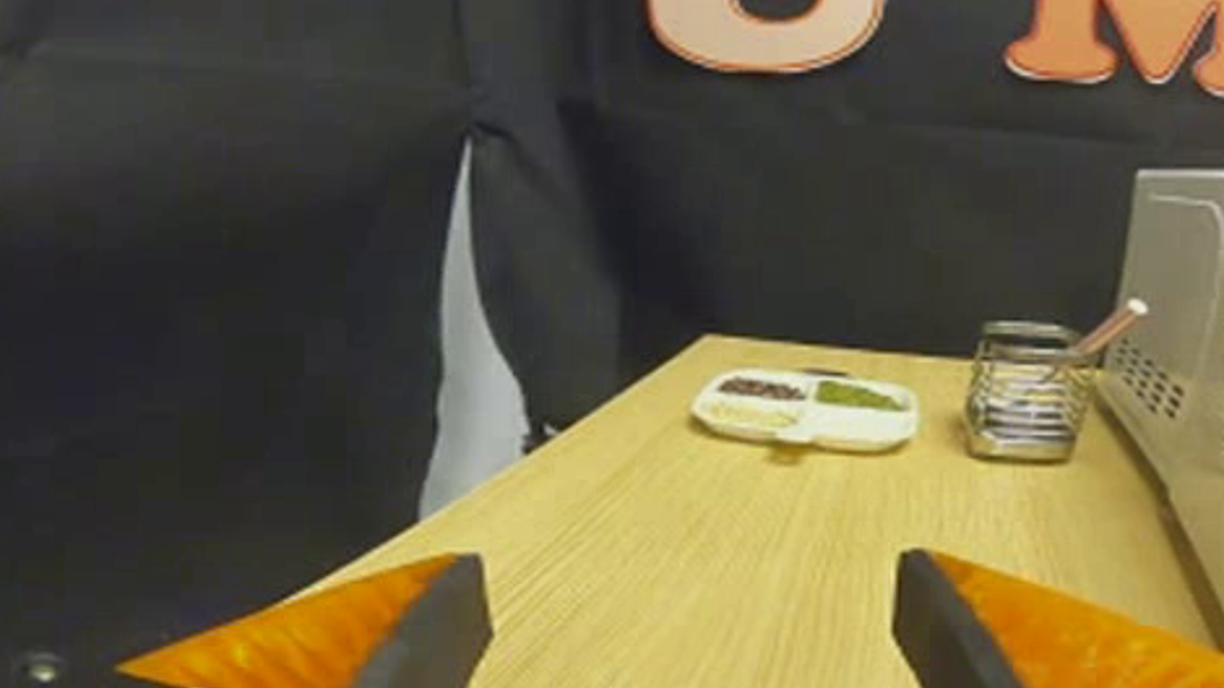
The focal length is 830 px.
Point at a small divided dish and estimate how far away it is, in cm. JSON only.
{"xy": [803, 407], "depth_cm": 61.4}
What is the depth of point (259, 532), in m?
0.786
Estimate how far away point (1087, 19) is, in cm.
80.4
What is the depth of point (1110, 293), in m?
0.842
